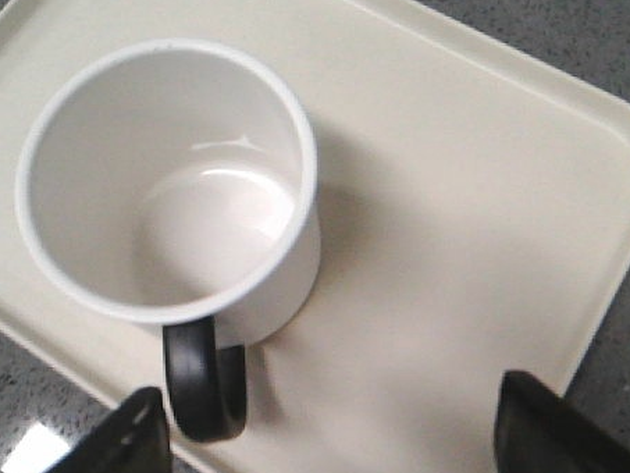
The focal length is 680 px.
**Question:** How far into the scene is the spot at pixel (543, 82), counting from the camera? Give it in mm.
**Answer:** about 305mm

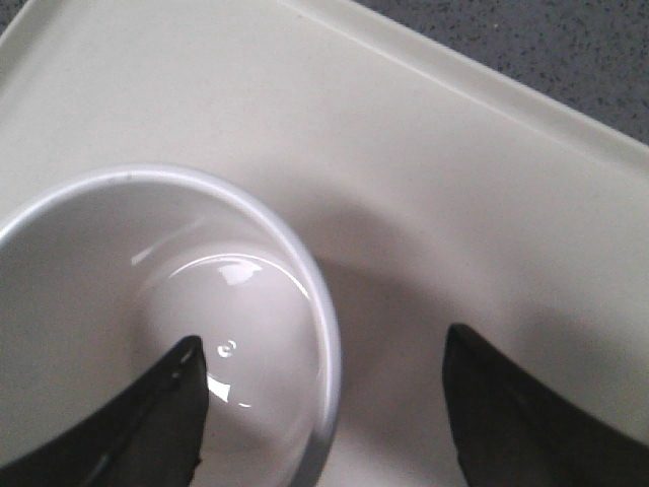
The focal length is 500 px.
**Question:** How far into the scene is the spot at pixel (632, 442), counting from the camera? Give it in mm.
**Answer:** about 68mm

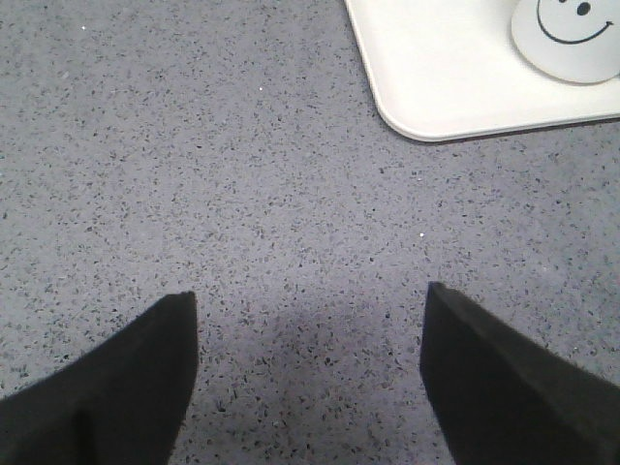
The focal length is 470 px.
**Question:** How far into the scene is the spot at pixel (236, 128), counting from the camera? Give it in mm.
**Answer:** about 303mm

